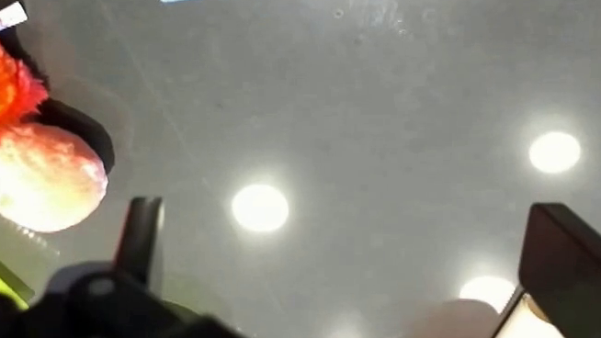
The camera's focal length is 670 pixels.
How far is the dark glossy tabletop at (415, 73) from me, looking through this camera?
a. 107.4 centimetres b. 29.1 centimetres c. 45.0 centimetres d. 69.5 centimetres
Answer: c
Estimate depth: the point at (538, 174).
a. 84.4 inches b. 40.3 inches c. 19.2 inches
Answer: c
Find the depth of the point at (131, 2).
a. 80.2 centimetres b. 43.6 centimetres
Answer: b
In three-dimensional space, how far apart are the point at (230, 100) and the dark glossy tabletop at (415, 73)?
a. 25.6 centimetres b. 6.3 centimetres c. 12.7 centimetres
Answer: c
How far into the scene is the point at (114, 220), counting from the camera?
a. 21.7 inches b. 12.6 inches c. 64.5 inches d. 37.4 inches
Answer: a
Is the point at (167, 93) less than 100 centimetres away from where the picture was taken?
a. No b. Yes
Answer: b
